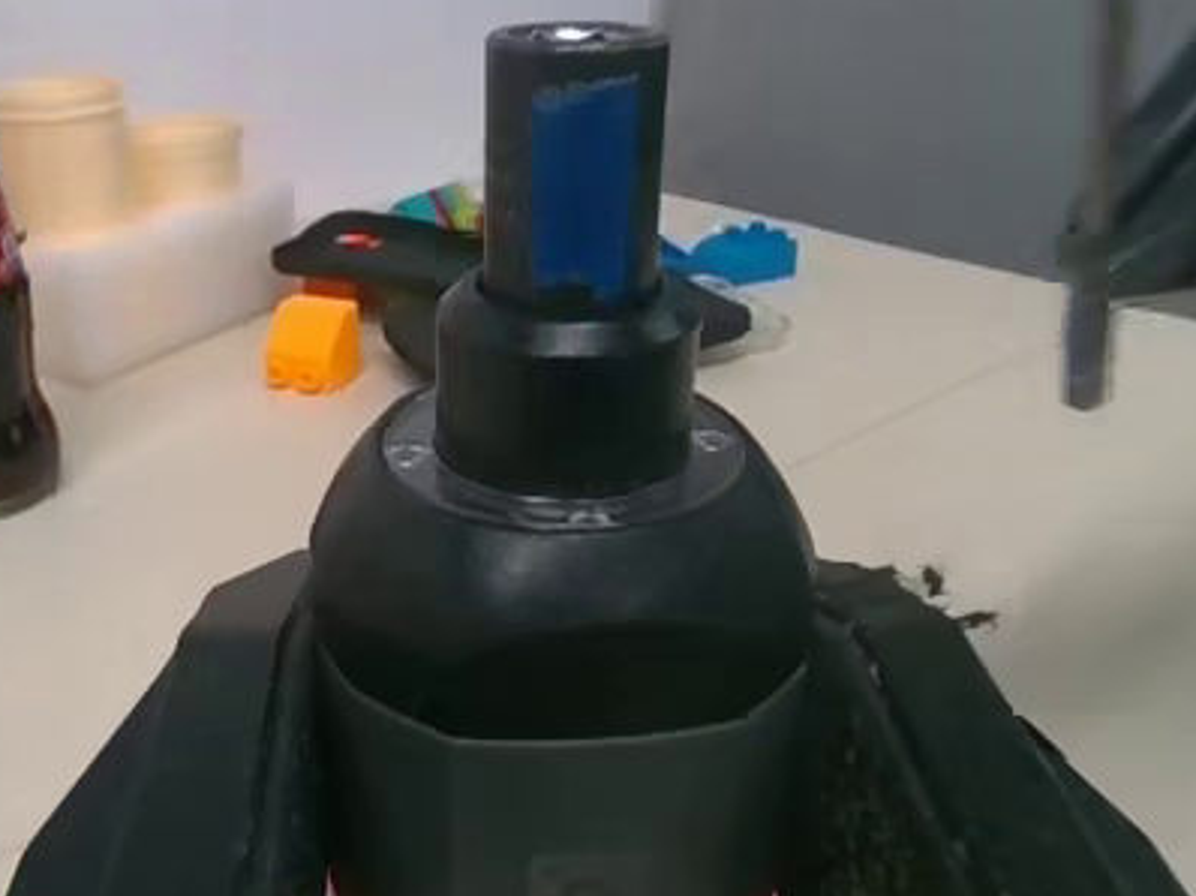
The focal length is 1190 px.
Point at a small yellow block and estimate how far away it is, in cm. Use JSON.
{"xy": [311, 356], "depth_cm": 50.6}
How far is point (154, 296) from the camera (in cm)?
54.3
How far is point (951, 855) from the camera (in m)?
0.062
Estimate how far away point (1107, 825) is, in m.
0.064
